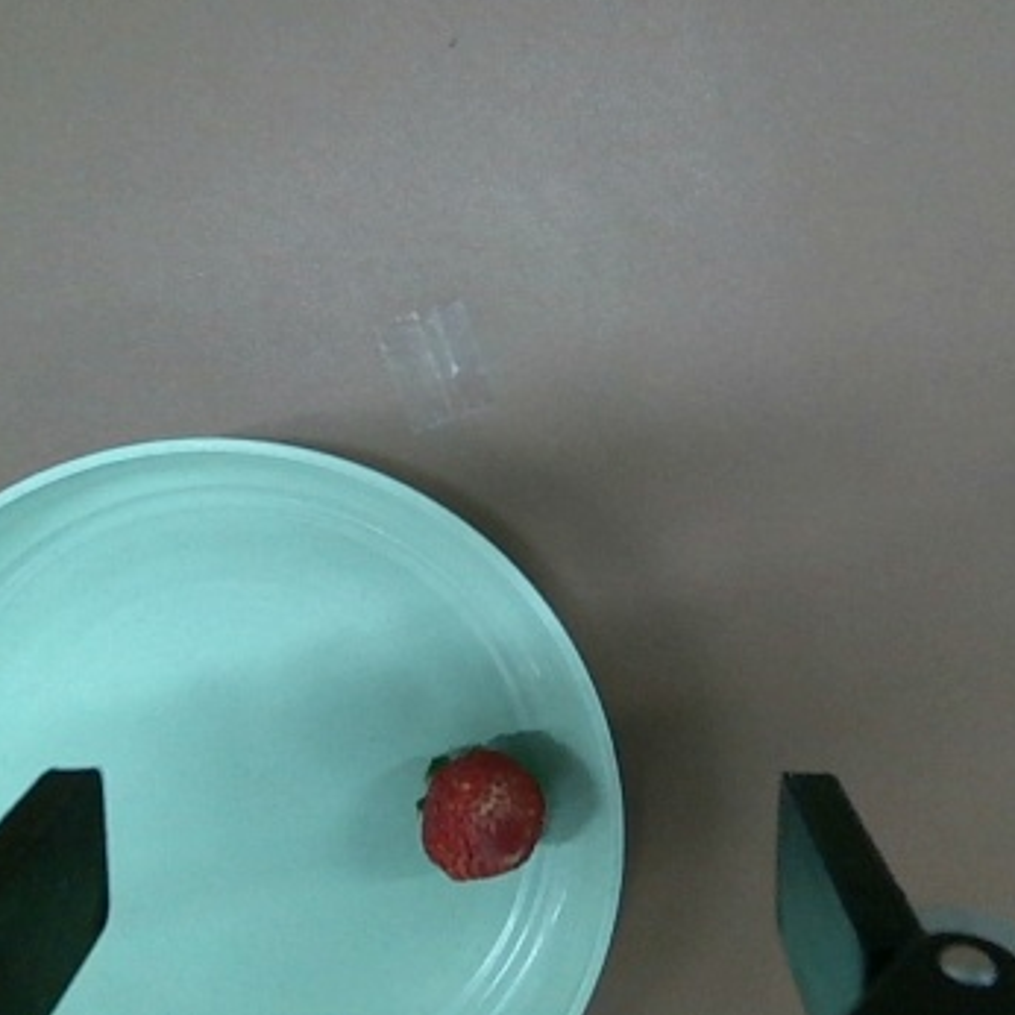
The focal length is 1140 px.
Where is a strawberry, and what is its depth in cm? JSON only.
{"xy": [485, 808], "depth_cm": 27.1}
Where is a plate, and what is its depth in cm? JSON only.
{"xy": [236, 626], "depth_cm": 29.3}
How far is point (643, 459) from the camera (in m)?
0.299
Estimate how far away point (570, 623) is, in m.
0.299
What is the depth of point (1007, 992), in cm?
9.9
